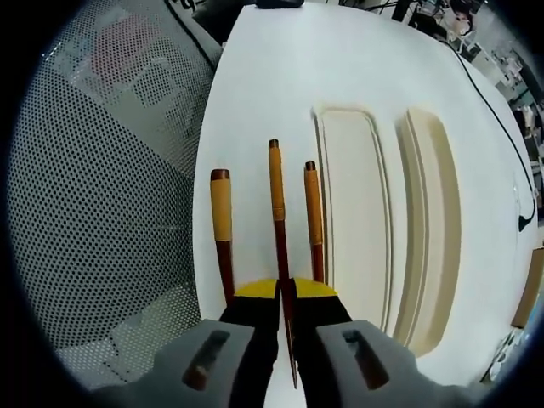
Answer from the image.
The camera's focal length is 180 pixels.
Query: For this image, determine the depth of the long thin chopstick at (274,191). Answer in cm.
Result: 13 cm
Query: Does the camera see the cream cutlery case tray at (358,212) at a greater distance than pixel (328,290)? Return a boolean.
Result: true
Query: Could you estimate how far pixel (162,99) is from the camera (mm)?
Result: 126 mm
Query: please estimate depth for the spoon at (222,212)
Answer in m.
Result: 0.13 m
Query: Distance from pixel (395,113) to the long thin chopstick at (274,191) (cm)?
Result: 15 cm
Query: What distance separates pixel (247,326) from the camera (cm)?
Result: 6 cm
